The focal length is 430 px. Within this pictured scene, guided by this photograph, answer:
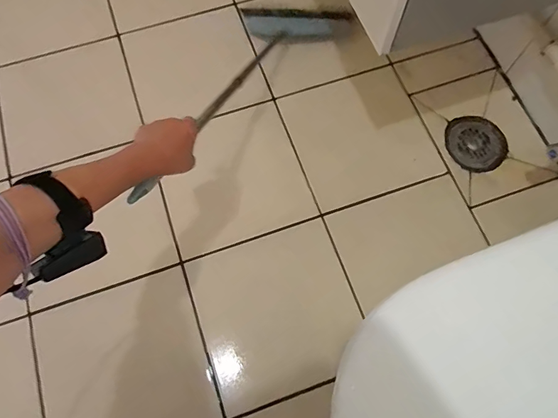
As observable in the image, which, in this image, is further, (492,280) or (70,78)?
(70,78)

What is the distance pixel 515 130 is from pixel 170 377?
0.925m

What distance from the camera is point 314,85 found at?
3.329ft

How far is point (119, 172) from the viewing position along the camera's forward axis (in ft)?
1.518

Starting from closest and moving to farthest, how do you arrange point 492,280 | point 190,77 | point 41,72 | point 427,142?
1. point 492,280
2. point 427,142
3. point 41,72
4. point 190,77

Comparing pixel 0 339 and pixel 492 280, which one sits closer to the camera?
pixel 492 280

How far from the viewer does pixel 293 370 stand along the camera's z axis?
79.9cm

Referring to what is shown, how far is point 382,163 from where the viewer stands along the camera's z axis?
0.950 metres

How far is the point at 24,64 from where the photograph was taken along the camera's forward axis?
3.497 ft

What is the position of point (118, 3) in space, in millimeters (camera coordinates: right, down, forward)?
(-461, -590, 1205)

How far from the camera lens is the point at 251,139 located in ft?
3.138

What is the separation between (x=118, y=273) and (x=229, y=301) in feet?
0.763

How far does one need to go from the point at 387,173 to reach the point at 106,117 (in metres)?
0.838

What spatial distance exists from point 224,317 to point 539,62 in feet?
2.875

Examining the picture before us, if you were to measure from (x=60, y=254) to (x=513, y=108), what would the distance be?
3.296 feet

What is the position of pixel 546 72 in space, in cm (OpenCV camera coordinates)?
(59.1, -30.3, 93.4)

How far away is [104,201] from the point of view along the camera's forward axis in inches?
18.05

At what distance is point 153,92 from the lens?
1.256 metres

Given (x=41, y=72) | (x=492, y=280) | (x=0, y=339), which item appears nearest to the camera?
(x=492, y=280)

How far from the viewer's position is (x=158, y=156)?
1.638 feet

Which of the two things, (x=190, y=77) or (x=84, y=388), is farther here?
(x=190, y=77)

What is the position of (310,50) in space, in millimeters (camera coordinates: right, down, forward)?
(77, -388, 1032)

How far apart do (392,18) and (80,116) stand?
0.994 metres
